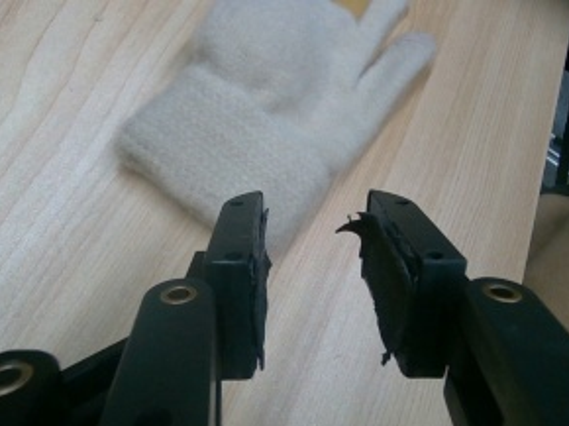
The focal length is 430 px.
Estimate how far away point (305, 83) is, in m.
0.190
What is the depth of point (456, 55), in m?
0.249
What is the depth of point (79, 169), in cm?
16.5
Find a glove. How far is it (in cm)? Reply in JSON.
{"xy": [267, 114], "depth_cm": 17.8}
